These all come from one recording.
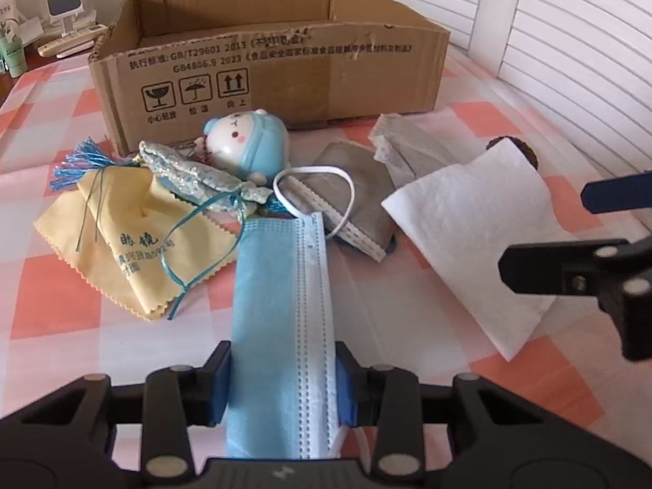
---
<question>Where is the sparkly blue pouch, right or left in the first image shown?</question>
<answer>left</answer>
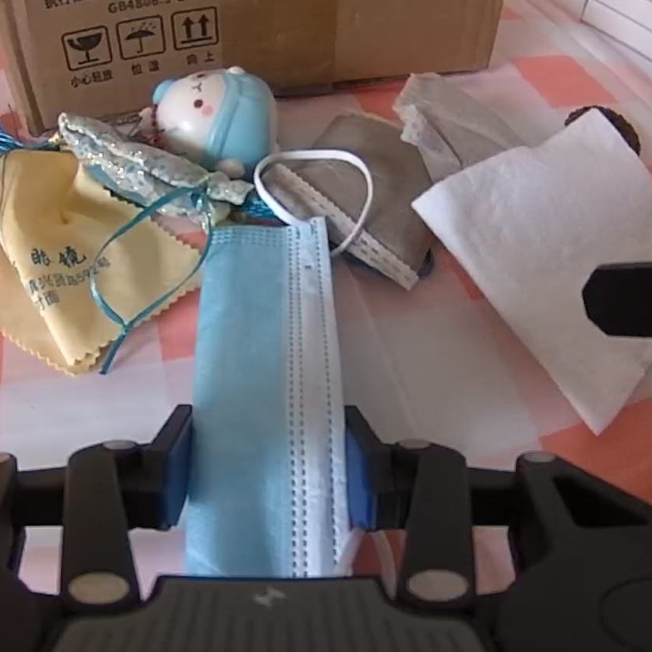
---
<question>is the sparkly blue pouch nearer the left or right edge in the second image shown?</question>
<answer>left</answer>
